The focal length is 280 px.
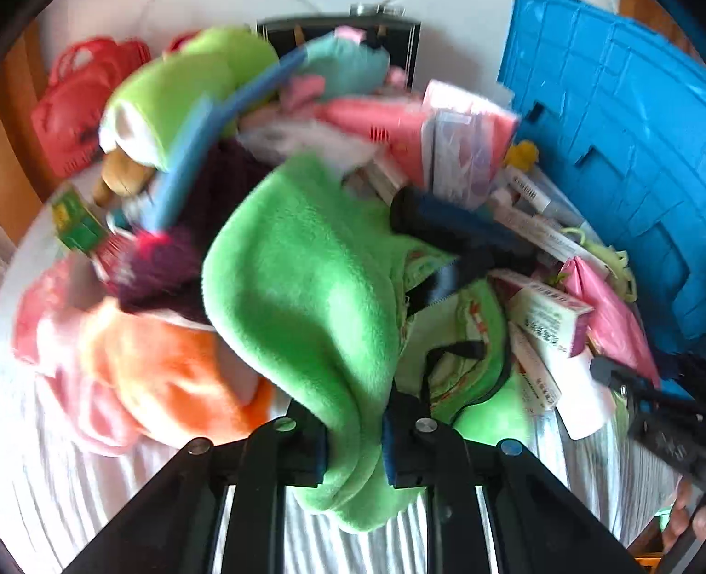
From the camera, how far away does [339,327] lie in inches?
3.23

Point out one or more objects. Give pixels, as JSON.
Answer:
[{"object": "white worktop", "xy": [123, 484]}]

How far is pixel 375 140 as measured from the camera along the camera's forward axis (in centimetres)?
17.5

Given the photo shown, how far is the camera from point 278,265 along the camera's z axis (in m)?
0.081

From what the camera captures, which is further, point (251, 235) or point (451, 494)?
point (251, 235)

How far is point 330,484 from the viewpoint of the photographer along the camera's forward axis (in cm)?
7.9

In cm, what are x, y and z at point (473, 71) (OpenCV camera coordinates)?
(28.3, -51.4, 47.8)

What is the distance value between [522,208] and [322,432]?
24.9cm

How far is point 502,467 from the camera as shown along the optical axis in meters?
0.055

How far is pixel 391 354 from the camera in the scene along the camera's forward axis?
0.081 metres

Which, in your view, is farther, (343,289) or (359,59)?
(359,59)

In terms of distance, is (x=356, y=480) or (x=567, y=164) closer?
(x=356, y=480)

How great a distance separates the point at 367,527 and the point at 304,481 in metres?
0.062

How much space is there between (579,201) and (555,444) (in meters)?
0.287

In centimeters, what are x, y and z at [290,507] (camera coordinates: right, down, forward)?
(-3.5, 12.3, 12.1)

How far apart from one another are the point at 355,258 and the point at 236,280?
0.035m

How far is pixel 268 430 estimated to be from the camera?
0.071m

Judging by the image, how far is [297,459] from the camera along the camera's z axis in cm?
6.5
